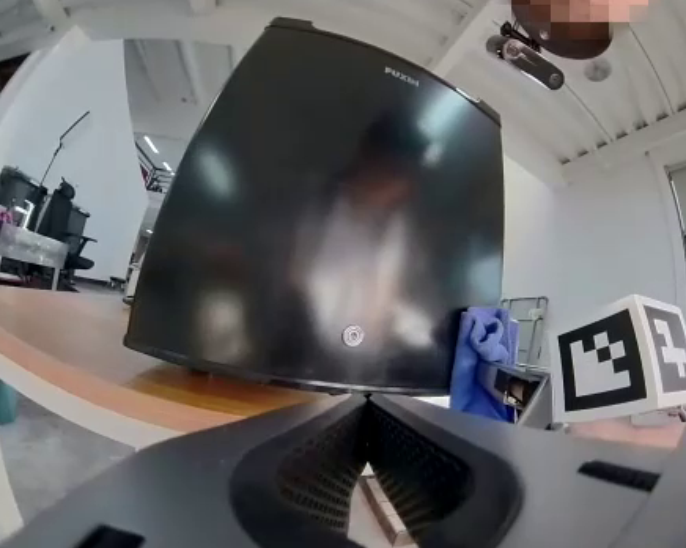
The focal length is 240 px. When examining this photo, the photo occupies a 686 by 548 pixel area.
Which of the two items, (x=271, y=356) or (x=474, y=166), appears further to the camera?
(x=474, y=166)

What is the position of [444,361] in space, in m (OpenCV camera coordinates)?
(0.119, 0.104, 0.256)

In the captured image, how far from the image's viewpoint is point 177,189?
0.204 metres

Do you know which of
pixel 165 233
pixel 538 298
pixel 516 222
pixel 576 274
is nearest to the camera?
pixel 165 233

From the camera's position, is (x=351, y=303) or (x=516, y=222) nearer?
(x=351, y=303)

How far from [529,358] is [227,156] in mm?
3025

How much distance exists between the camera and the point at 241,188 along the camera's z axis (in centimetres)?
21.9

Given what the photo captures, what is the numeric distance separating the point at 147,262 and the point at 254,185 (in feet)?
0.409

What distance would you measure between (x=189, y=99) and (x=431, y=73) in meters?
8.146

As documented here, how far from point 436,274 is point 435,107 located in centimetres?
23.8

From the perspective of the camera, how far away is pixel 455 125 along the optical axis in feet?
0.948

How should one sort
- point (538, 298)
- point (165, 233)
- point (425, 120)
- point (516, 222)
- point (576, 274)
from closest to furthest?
point (165, 233) < point (425, 120) < point (576, 274) < point (538, 298) < point (516, 222)

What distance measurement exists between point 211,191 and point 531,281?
3.160 meters

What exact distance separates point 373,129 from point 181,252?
0.243 metres

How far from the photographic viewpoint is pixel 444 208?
10.64 inches

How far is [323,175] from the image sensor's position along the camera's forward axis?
23.8 cm

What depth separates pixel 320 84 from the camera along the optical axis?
24.8 centimetres

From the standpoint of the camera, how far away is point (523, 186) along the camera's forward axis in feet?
8.606

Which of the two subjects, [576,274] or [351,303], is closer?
[351,303]

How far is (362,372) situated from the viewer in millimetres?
232

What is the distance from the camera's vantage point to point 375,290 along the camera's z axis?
0.793ft

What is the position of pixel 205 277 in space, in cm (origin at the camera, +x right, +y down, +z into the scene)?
(-12.6, 0.3, 20.4)

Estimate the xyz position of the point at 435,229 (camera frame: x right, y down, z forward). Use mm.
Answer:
(108, -54, 265)
